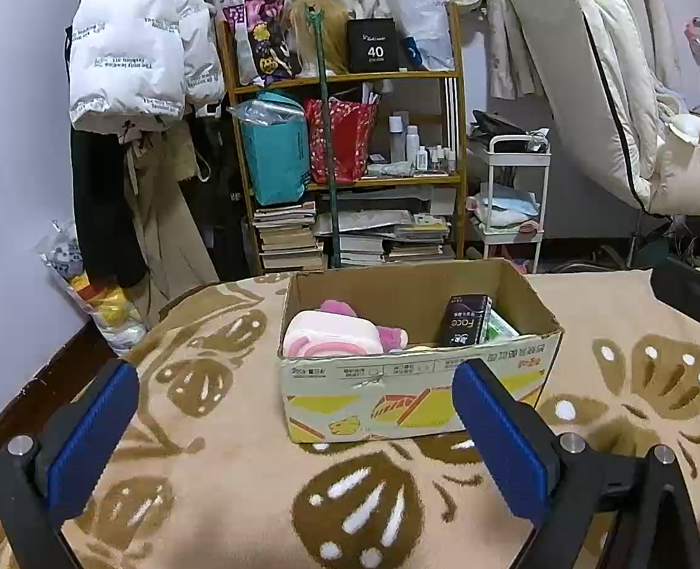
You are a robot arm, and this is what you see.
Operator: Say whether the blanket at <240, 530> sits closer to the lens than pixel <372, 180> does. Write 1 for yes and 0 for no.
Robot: 1
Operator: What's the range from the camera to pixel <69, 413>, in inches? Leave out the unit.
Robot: 2.6
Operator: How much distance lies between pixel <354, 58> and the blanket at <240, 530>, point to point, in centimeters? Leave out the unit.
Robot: 111.4
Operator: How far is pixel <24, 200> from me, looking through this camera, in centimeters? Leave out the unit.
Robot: 78.9
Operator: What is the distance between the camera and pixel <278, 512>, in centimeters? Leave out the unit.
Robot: 27.8
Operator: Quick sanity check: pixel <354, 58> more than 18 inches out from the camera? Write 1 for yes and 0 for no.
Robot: 1
